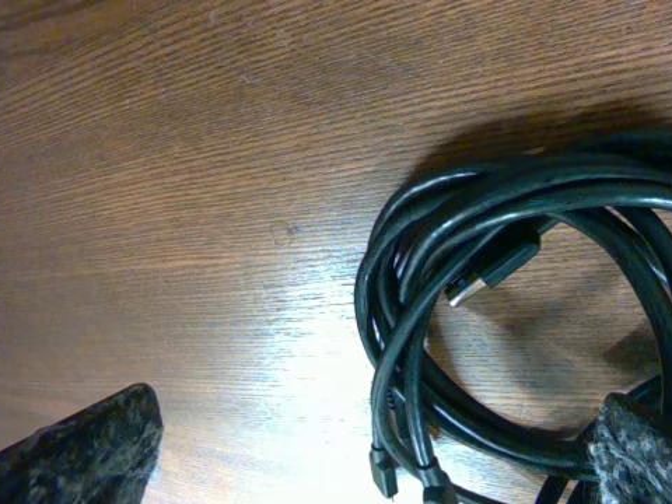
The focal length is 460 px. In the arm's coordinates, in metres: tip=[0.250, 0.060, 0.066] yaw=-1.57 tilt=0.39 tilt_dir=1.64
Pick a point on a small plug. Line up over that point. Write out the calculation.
Small plug: pixel (388, 478)
Going straight down, the gripper lands at: (451, 288)
Error right in the picture ~ -0.023 m
Error up in the picture ~ -0.117 m
Picture right, in the arm's axes = (cos(yaw), sin(yaw)) = (cos(-1.57), sin(-1.57)) = (0.001, -1.000)
Picture up, in the arm's axes = (-sin(yaw), cos(yaw)) = (1.000, 0.001)
Move = error right * picture right + error up * picture up = -0.023 * (0.001, -1.000) + (-0.117) * (1.000, 0.001) = (-0.117, 0.023) m
Target = tip + move = (0.250, 0.060) + (-0.117, 0.023) = (0.133, 0.083) m
Length of the move = sqrt((-0.117)**2 + 0.023**2) = 0.119 m
Lined up before moving (within 0.02 m)? 0.119 >= 0.02, so no
